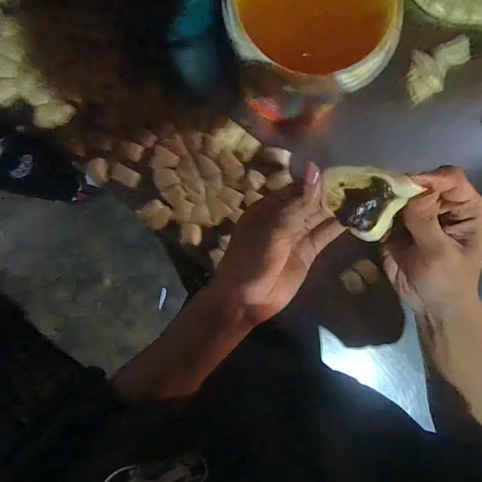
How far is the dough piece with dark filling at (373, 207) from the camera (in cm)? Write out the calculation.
Opposite edges: (323, 189), (425, 189)
Actual size ~ 7.6 cm
Size in pixels = 425 - 323 = 102 px
Focal length ~ 320 px
Depth = focal length * actual size / size in pixels = 320 * 7.6 / 102 = 23.8 cm
